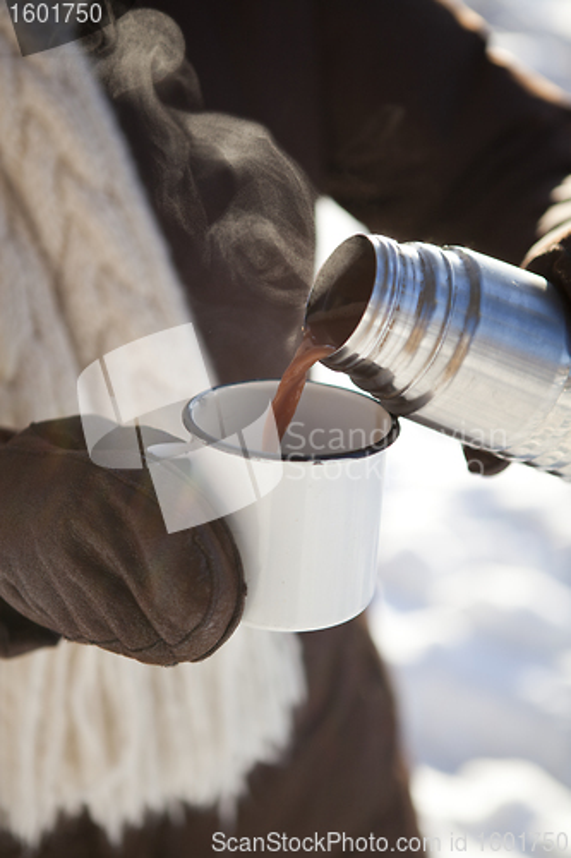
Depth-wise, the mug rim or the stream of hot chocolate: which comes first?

the mug rim

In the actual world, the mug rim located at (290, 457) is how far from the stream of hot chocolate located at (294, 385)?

0.060 m

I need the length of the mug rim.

0.080 m

